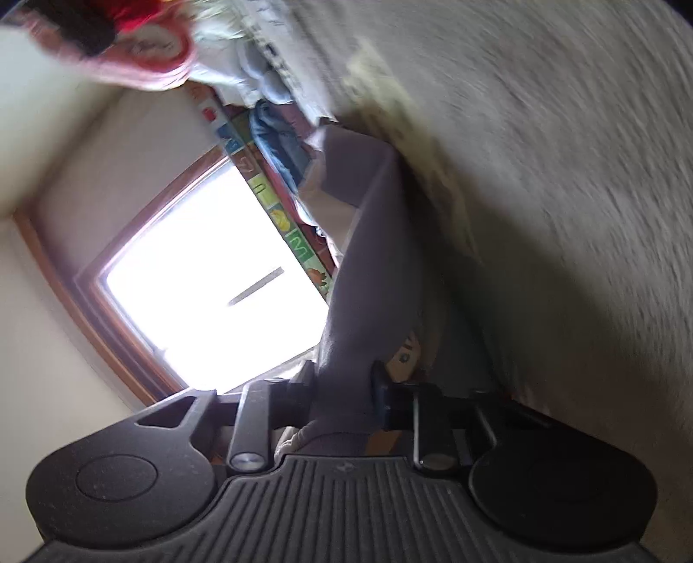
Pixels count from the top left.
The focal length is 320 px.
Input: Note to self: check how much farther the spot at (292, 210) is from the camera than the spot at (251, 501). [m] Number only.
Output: 1.48
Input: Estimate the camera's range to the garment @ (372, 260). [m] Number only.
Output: 0.15
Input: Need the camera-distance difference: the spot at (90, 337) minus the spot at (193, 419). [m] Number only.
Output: 1.58
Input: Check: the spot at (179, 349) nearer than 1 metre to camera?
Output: nope
